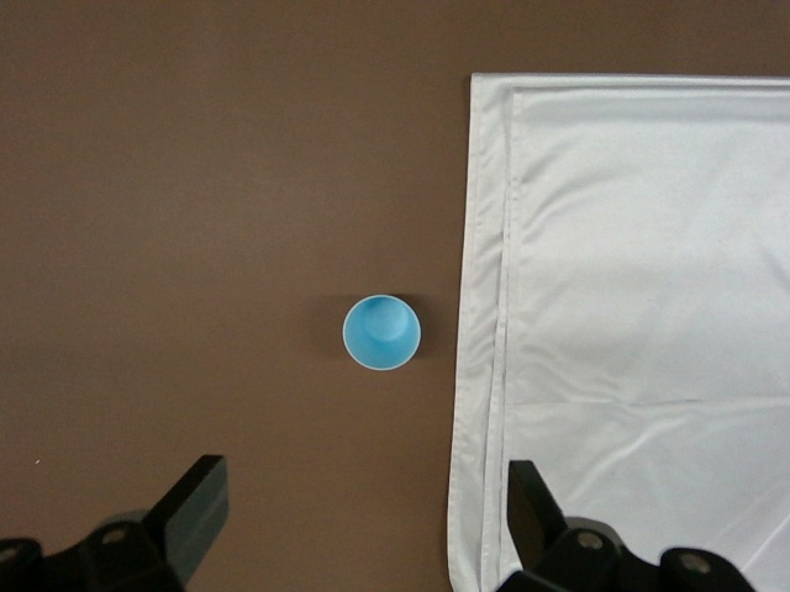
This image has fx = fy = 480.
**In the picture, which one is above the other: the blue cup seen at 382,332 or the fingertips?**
the blue cup seen at 382,332

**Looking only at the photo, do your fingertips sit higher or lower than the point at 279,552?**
higher

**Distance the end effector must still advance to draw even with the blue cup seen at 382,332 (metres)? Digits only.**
0.389

